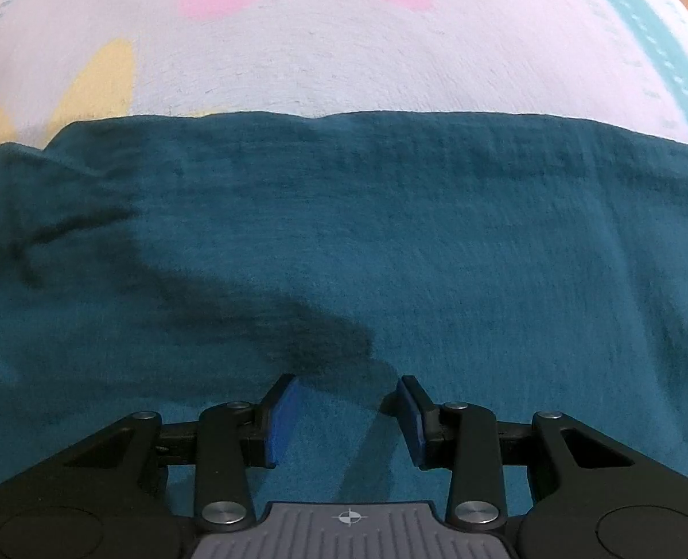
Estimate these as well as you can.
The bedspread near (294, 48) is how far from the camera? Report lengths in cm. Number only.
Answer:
20.1
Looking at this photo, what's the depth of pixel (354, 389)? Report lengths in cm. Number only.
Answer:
15.5
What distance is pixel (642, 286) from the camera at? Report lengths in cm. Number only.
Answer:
18.5
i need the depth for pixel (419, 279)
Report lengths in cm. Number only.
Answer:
16.7
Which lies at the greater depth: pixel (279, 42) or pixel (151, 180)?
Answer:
pixel (279, 42)
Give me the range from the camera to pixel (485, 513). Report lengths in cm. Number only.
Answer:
5.9
